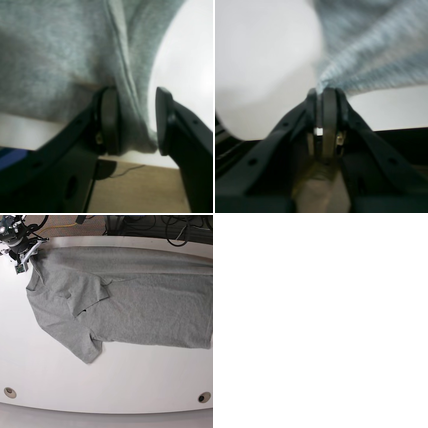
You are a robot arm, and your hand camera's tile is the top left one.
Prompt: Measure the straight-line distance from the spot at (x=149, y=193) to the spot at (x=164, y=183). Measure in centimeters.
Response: 11.2 centimeters.

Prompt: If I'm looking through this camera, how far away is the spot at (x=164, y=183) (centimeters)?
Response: 97.2 centimeters.

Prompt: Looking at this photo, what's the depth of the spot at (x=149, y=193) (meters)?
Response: 0.989 meters.

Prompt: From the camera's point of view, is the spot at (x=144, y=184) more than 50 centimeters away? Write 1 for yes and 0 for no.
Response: 1

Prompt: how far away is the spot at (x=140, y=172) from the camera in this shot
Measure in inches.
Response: 38.4 inches.

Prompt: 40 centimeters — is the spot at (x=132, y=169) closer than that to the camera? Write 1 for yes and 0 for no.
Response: 0

